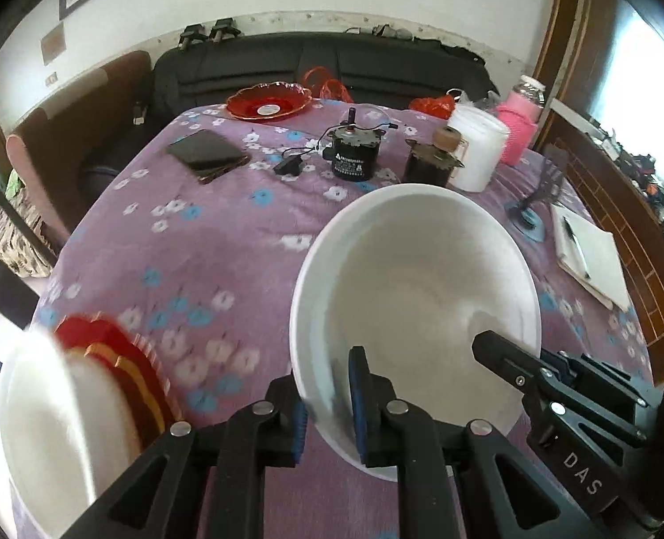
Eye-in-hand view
<question>What depth does the camera see point (280, 348) at?
1: 42.9cm 2: 4.4cm 3: 9.3cm 4: 20.0cm</question>
<answer>4: 20.0cm</answer>
<question>Work out whether point (347, 235) or point (340, 107) is the more distant one.
1: point (347, 235) 2: point (340, 107)</question>
<answer>2: point (340, 107)</answer>
<question>Distance of point (187, 313) from the lens?
1: 49.1cm 2: 32.1cm 3: 13.7cm 4: 20.9cm</question>
<answer>4: 20.9cm</answer>
<question>I need to know which is nearer the camera, point (276, 153) or point (522, 275).
1: point (276, 153) 2: point (522, 275)</question>
<answer>2: point (522, 275)</answer>
<question>How far away from the viewer does point (512, 187) sit?
1: 37.4cm 2: 62.4cm 3: 13.4cm 4: 22.4cm</question>
<answer>1: 37.4cm</answer>
